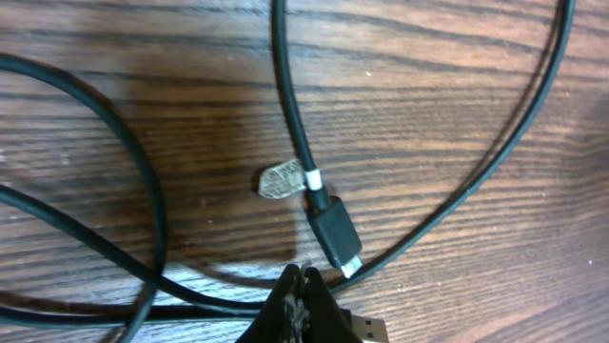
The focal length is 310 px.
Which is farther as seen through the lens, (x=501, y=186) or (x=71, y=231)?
(x=501, y=186)

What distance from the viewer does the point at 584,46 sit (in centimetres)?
11.5

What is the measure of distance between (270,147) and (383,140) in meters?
0.037

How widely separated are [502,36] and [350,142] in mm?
64

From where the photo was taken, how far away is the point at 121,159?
81 millimetres

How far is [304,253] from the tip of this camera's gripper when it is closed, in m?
0.013

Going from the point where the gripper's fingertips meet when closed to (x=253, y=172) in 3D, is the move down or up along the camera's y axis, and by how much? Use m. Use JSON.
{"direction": "up", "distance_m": 0.034}

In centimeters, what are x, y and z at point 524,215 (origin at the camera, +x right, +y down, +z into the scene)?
(9.6, 1.9, 13.4)

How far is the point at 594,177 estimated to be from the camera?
14.0 centimetres

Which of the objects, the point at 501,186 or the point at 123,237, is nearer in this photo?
the point at 123,237

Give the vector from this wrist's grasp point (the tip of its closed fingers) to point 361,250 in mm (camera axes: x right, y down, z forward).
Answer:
(21, -5, 18)

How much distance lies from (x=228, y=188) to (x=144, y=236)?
0.028 m

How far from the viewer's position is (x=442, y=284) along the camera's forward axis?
132mm

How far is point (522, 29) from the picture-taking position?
0.105 meters

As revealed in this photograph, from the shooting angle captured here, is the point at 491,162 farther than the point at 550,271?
No

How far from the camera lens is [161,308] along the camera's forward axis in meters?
0.097

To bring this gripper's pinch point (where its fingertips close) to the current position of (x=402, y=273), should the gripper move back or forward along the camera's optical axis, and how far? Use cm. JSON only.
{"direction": "forward", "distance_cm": 2.8}

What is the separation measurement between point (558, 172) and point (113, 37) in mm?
169

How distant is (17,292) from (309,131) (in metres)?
0.092

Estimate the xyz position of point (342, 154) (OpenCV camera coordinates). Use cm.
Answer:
(1.2, -0.6, 9.9)

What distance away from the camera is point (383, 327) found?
0.107 meters

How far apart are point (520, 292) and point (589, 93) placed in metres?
0.094

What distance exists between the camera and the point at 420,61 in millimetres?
97

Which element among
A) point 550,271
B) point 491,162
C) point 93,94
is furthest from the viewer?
point 550,271

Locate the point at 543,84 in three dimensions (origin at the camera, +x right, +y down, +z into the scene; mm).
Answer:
(88, -33, 113)

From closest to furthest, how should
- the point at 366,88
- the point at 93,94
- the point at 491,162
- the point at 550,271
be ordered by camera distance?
the point at 93,94 → the point at 366,88 → the point at 491,162 → the point at 550,271

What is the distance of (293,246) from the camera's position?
0.342ft
